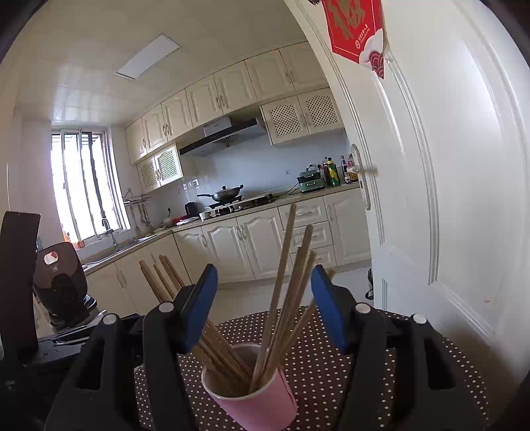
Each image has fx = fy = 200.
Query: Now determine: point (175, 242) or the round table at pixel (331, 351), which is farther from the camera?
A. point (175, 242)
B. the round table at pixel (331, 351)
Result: A. point (175, 242)
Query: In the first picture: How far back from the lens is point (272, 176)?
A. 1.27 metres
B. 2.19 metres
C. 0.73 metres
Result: B. 2.19 metres
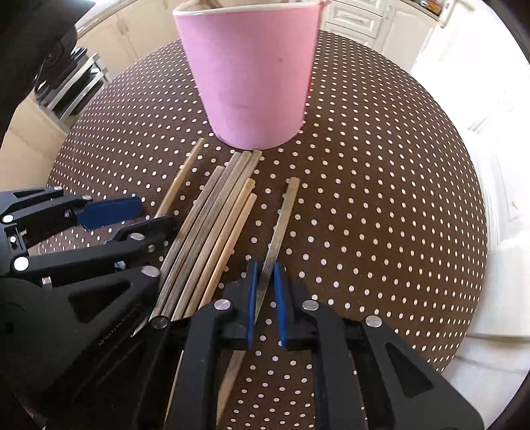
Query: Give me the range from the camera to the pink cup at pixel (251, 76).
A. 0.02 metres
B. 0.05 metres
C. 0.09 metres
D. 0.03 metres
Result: C. 0.09 metres
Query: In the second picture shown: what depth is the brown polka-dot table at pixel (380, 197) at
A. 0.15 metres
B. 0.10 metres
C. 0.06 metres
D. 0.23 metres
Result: A. 0.15 metres
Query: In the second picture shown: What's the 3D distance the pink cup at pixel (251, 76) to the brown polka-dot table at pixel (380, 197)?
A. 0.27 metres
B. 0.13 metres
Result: B. 0.13 metres
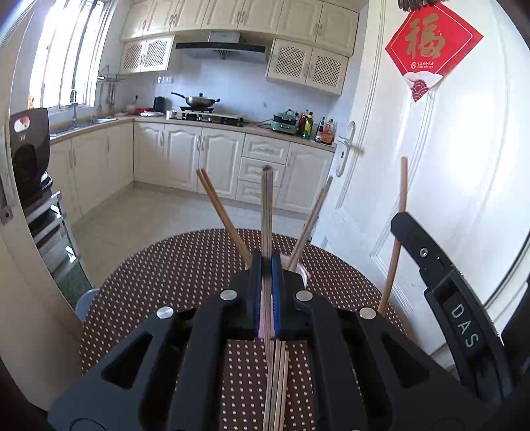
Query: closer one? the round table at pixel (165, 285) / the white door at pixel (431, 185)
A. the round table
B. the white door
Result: A. the round table
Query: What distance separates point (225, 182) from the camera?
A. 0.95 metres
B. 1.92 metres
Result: B. 1.92 metres
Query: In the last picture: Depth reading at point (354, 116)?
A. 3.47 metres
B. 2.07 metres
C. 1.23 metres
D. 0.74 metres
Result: D. 0.74 metres
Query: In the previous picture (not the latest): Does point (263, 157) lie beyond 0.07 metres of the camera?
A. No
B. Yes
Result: B. Yes
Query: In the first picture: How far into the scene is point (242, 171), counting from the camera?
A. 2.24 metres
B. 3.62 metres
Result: A. 2.24 metres
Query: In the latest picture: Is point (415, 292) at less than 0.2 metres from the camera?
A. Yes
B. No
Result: B. No
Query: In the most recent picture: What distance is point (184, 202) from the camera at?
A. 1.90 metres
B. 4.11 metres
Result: A. 1.90 metres
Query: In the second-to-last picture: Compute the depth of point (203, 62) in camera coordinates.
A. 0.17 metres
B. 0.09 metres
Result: B. 0.09 metres
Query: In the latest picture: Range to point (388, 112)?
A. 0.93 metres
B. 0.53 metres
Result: B. 0.53 metres
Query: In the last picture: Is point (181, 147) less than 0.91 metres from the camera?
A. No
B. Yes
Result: A. No
